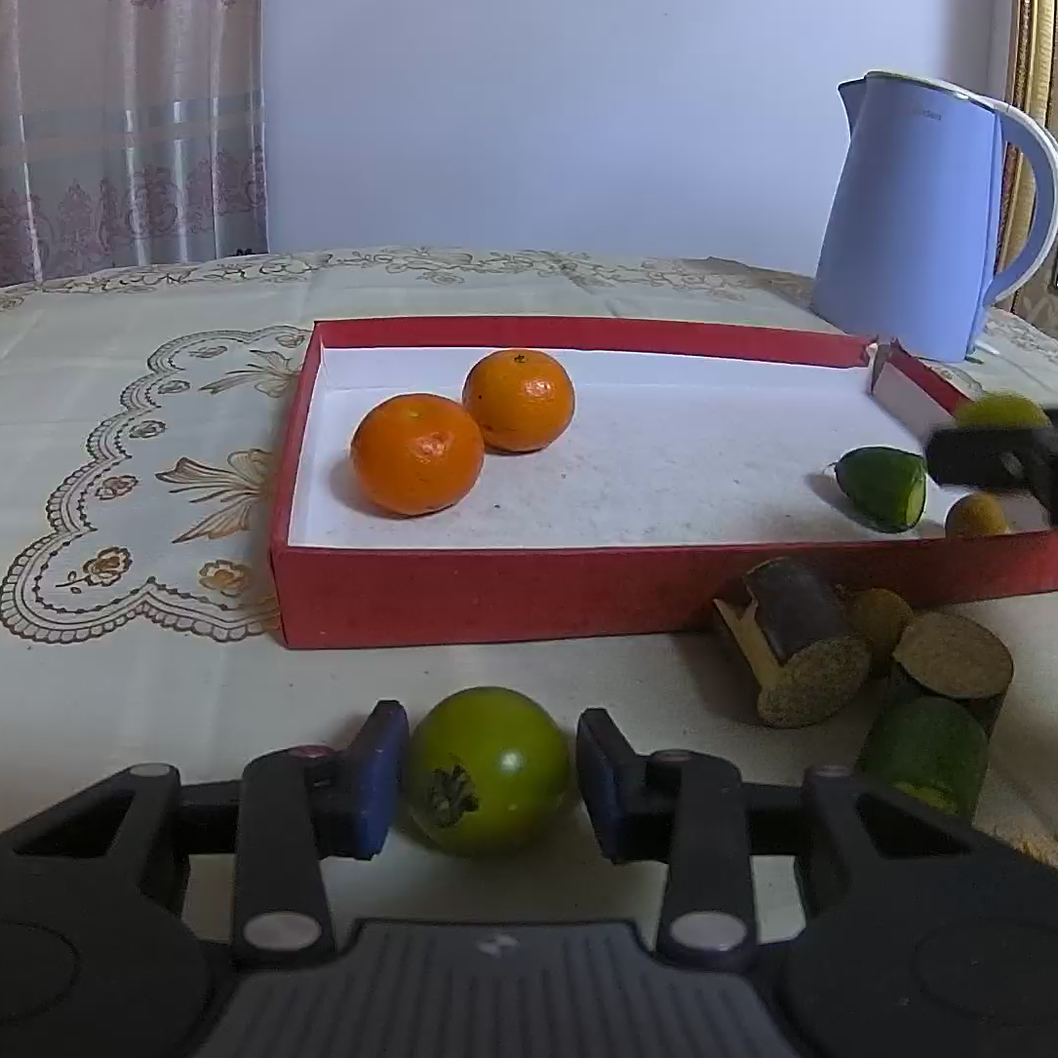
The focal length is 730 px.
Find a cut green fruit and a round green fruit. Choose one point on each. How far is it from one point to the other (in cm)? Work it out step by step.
Cut green fruit: at (882, 481), depth ≈ 25.7 cm
Round green fruit: at (487, 771), depth ≈ 12.7 cm
Difference in the image plane ≈ 16.7 cm
Depth difference = 25.7 − 12.7 = 13.0 cm
Straight-line distance = √(difference in the image plane² + depth difference²) = √(16.7² + 13.0²) = 21.2 cm
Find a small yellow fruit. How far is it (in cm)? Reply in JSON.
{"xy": [974, 516], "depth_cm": 24.2}
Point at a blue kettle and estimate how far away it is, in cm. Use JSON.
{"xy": [909, 248], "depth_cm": 47.0}
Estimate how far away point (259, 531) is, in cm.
23.8
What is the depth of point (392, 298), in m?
0.477
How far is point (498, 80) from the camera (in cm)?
99.9
